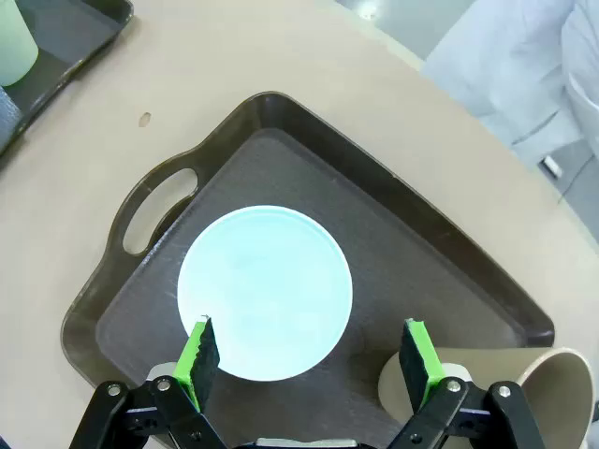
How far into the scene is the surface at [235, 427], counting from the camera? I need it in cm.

About 23.3 centimetres

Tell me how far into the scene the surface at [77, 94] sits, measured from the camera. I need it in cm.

About 26.8 centimetres

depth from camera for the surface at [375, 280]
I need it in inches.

About 10.8 inches

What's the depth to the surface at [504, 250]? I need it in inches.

About 12.2 inches

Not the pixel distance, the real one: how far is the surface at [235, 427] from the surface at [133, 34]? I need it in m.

About 0.395 metres

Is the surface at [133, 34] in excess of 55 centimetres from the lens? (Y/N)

N

